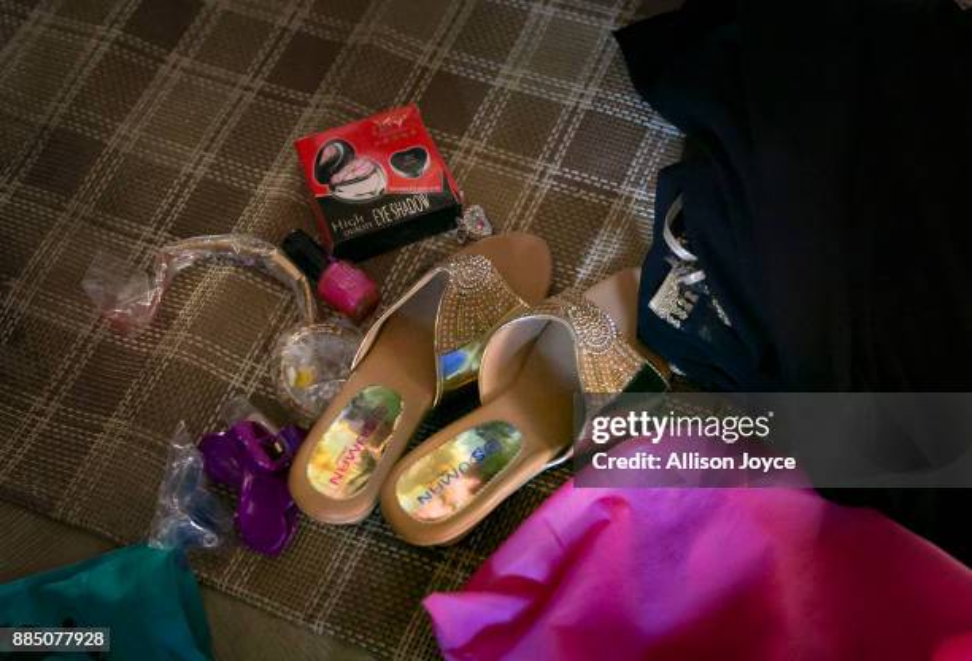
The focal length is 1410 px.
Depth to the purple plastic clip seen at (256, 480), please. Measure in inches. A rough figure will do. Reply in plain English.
The distance from the camera to the purple plastic clip seen at (256, 480) is 33 inches.
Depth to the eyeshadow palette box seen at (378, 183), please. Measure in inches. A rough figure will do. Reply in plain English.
The distance from the camera to the eyeshadow palette box seen at (378, 183) is 36 inches.
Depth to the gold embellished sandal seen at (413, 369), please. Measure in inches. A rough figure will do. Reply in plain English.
The distance from the camera to the gold embellished sandal seen at (413, 369) is 34 inches.
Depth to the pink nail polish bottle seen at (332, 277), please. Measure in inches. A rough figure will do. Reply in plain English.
The distance from the camera to the pink nail polish bottle seen at (332, 277) is 35 inches.
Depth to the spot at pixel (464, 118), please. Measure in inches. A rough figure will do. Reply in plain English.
The distance from the camera to the spot at pixel (464, 118) is 38 inches.
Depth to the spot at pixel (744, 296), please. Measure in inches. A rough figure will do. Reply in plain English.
The distance from the camera to the spot at pixel (744, 296) is 33 inches.
